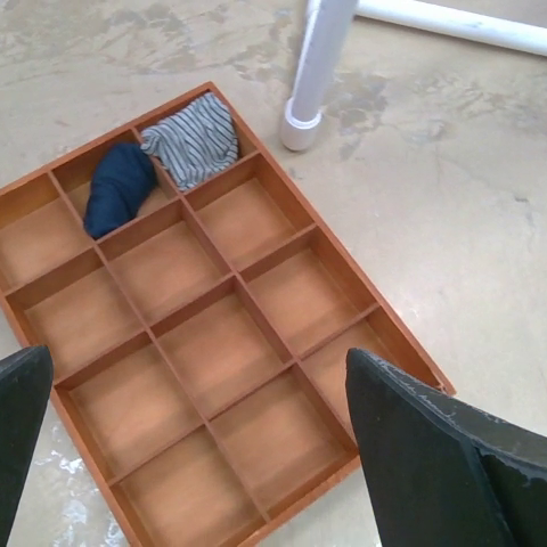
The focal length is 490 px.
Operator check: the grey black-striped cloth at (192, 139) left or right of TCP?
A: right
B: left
B
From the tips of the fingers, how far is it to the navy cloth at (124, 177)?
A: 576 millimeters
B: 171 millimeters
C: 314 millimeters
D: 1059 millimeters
C
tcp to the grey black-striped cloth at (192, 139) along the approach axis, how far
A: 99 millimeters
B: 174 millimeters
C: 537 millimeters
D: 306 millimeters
D
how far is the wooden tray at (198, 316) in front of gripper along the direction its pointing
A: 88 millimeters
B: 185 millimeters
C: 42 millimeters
B
